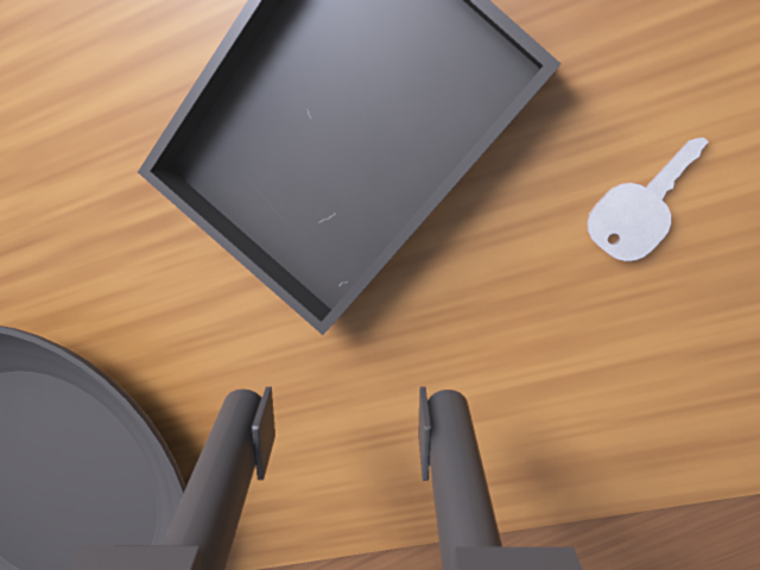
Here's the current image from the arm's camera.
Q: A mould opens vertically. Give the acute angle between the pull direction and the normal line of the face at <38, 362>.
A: 24 deg
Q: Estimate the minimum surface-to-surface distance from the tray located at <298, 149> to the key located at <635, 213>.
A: 39 millimetres
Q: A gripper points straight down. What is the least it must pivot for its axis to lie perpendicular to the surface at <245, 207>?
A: 0 deg
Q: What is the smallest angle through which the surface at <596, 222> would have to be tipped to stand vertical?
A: 89 deg
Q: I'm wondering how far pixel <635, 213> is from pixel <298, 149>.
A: 117 millimetres
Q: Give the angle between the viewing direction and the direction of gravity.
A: 19 deg
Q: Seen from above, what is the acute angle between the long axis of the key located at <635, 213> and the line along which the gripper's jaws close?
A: 53 deg
